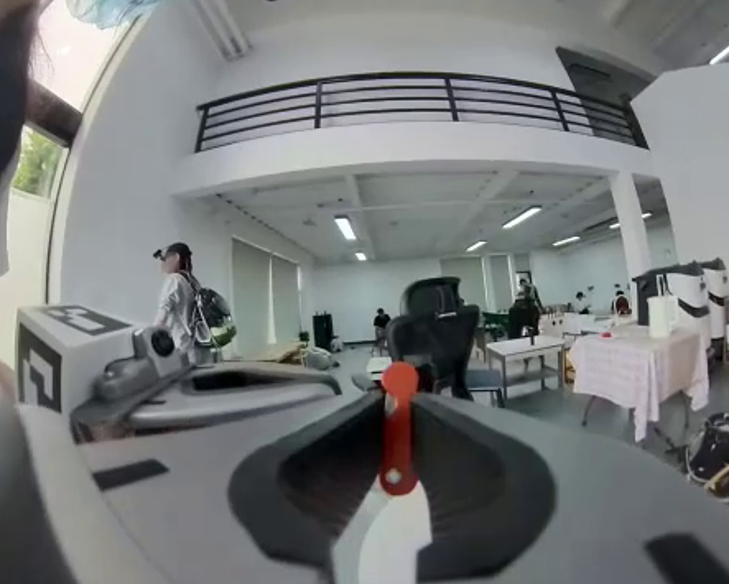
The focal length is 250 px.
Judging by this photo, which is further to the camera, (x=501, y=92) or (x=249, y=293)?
(x=249, y=293)

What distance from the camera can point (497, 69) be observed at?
7.315ft

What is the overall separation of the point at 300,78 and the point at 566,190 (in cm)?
423.4

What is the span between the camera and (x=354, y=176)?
2505mm

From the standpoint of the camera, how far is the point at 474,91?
7.346ft

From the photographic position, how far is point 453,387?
1.105m

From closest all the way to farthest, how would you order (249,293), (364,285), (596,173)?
(596,173) → (249,293) → (364,285)

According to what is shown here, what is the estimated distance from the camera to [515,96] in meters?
2.196

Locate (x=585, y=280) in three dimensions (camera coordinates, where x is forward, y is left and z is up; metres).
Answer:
(4.474, -5.148, 0.204)

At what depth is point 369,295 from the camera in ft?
17.861

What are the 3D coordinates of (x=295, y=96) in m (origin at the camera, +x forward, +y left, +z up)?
(2.409, 0.881, 2.233)

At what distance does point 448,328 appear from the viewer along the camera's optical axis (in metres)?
1.043

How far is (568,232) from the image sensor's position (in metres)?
4.325

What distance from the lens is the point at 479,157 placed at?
2054mm

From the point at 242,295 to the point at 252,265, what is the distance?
1.999 feet

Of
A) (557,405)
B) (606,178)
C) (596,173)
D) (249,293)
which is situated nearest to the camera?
(557,405)

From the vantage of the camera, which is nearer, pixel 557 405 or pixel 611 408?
pixel 611 408

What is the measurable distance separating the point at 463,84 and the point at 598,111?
7.158ft

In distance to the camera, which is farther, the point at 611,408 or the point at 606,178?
the point at 606,178

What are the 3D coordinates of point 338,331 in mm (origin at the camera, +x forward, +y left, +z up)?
(5564, 593, -877)

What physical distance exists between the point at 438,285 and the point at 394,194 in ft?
9.021

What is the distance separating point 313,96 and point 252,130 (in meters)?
0.797

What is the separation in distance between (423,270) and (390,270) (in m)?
0.718
